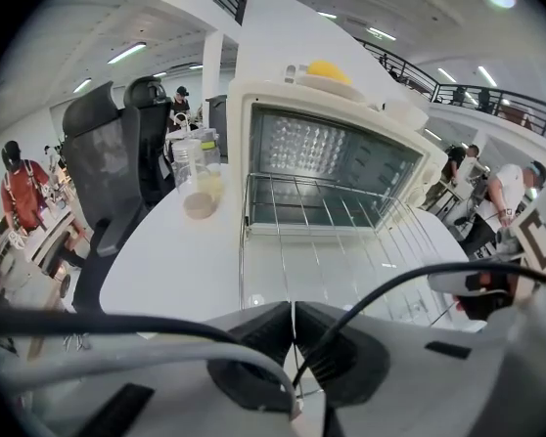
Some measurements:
the spot at pixel column 421, row 170 depth	207 mm
further back: the spot at pixel column 237, row 325 or the spot at pixel column 320, row 240	The spot at pixel column 320, row 240
camera-to-spot at pixel column 277, row 240 distance	312 mm
line length the spot at pixel column 421, row 170 to the spot at pixel column 386, row 224	162 mm
the spot at pixel column 386, row 224 depth estimate	318 mm
camera range to the spot at pixel column 400, row 244	349 mm
